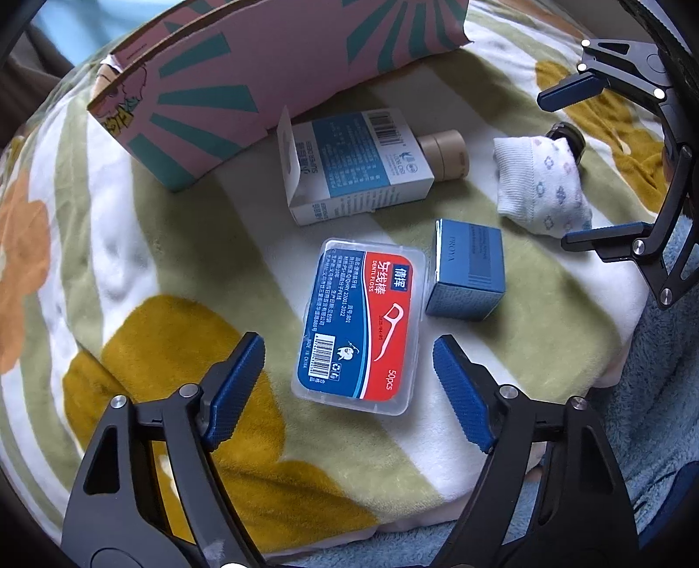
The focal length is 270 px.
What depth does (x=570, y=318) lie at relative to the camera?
116 mm

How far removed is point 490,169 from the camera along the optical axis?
15.1 cm

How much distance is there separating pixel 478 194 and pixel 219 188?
17.1 cm

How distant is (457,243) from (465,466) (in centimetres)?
10.9

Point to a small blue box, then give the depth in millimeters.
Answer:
(468,270), 102 millimeters

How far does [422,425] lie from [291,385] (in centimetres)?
6.6

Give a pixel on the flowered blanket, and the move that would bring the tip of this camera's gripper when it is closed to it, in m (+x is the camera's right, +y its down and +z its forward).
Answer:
(131,244), offset (-0.169, -0.062, 0.028)

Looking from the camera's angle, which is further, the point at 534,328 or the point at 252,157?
the point at 252,157

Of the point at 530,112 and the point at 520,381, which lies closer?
the point at 520,381

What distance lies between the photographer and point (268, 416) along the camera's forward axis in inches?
4.69

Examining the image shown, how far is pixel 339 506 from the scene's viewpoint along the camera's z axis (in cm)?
9.8

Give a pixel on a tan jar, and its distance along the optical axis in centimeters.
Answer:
(444, 154), 14.1 centimeters

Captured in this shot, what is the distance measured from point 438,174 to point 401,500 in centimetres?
17.9

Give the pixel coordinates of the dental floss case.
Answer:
(361, 323)

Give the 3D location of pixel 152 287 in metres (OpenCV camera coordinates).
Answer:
(-0.135, 0.006, 0.149)

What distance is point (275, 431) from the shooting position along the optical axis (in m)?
0.116

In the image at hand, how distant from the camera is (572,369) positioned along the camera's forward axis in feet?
0.348

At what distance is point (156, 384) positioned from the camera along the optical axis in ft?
0.404

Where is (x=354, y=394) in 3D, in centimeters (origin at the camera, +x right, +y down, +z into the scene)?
(0.2, 4.4, 9.7)

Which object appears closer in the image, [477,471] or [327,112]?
[477,471]

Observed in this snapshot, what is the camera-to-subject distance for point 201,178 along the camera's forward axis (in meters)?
0.166
